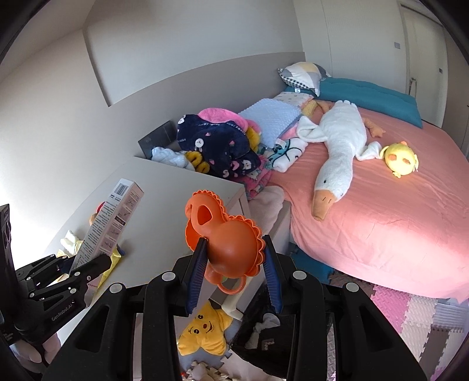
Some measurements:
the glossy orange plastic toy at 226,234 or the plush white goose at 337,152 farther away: The plush white goose
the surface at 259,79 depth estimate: 111.6 cm
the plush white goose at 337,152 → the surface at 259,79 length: 85.4 cm
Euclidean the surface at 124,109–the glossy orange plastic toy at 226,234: 64.6 cm
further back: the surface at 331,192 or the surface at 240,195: The surface at 331,192
